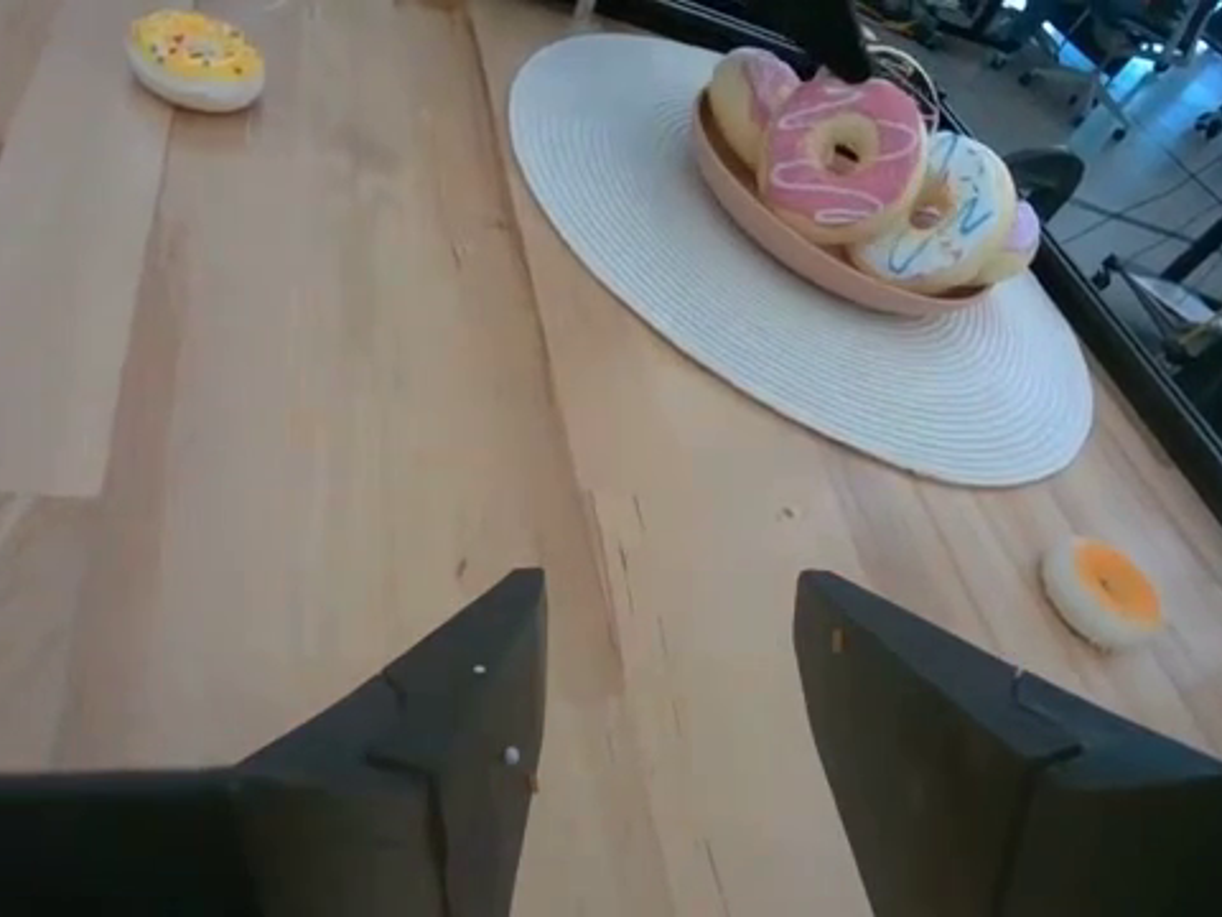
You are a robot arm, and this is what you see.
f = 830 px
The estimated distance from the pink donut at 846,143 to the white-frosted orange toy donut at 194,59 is 290 millimetres.
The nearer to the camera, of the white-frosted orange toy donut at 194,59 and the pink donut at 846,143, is the white-frosted orange toy donut.
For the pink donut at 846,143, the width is 77 millimetres.
